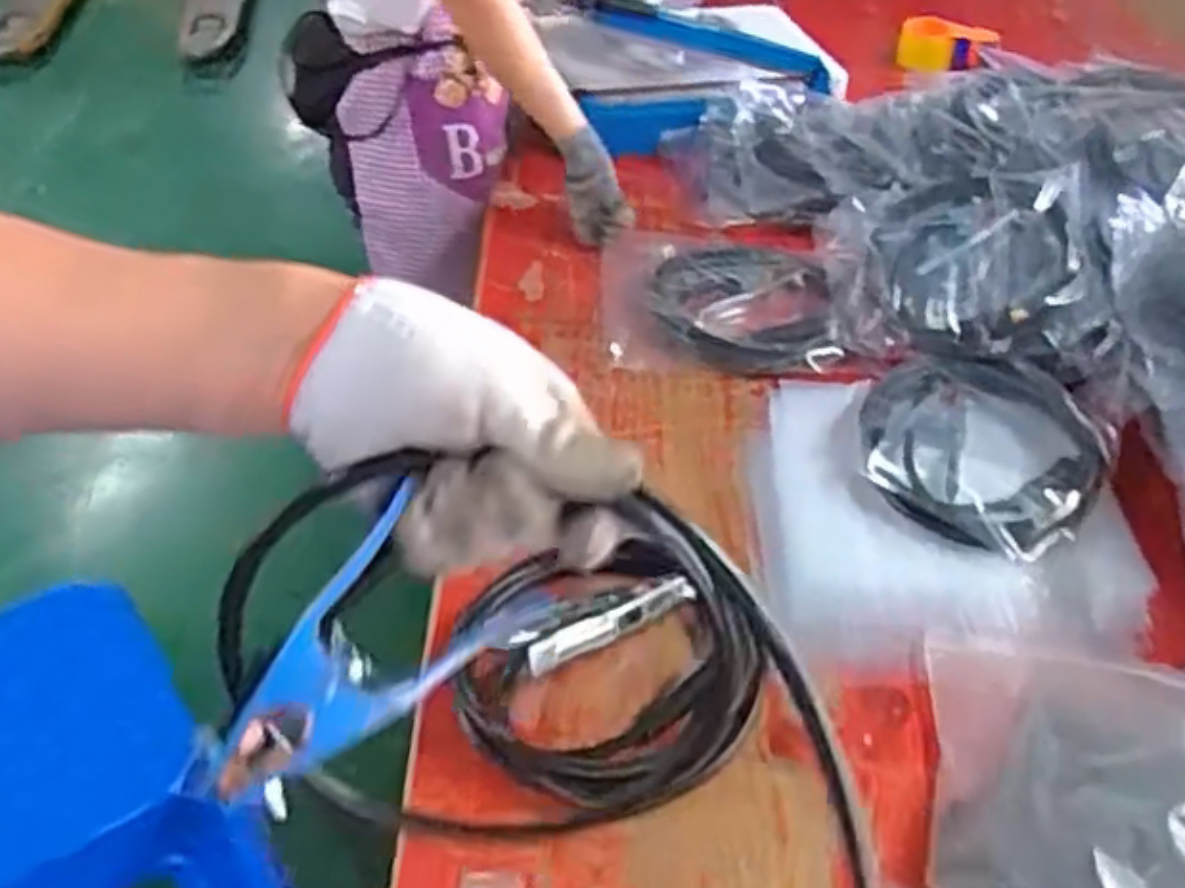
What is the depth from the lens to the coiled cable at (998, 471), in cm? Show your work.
Edge pixels: (858, 454), (1108, 454)
Actual span parallel to the image plane ≈ 23.7 cm
Apparent span = 1108 - 858 = 250 px
Focal length ≈ 1100 px
Depth = focal length × actual span / apparent span = 1100 × 23.7 / 250 = 104.3 cm
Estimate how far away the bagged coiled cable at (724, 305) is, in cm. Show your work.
Edge pixels: (601, 299), (832, 314)
Actual span parallel to the image plane ≈ 26.0 cm
Apparent span = √((832 - 601)² + (314 - 299)²) = 231 px
Depth = focal length × actual span / apparent span = 1100 × 26.0 / 231 = 123.8 cm
